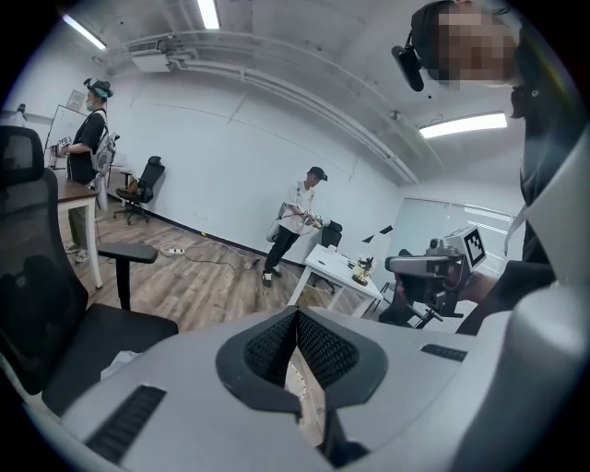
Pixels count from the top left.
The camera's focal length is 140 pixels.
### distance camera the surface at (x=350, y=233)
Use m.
Its depth is about 2.800 m.

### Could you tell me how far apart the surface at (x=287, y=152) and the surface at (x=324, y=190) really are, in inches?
~37.8 in

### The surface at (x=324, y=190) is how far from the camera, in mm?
Estimated at 2497 mm.

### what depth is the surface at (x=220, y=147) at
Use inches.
Estimated at 79.0 in.

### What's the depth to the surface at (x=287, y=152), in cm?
I'd say 224.0 cm.

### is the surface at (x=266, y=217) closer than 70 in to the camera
No.

